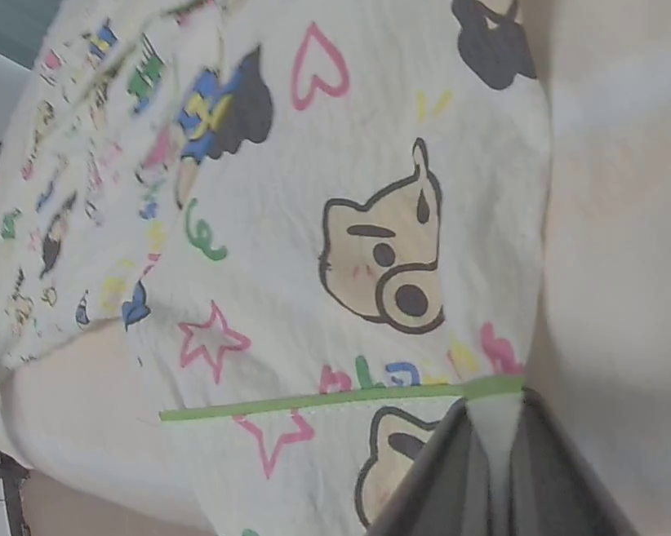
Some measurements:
Input: If I'm looking through this camera, how far away is the spot at (606, 31)?
Output: Estimated at 2.8 inches.
Input: how far apart the spot at (627, 113) and the spot at (621, 190)
Output: Somewhere around 0.7 inches.
Input: What is the distance between the spot at (375, 272) and the spot at (613, 330), measured point to point?
Output: It's about 2.4 inches.
Input: Is the spot at (124, 213) less than 5 inches out from the lens?
Output: no
Input: Find the depth of the spot at (613, 330).
Output: About 2.6 inches from the camera.
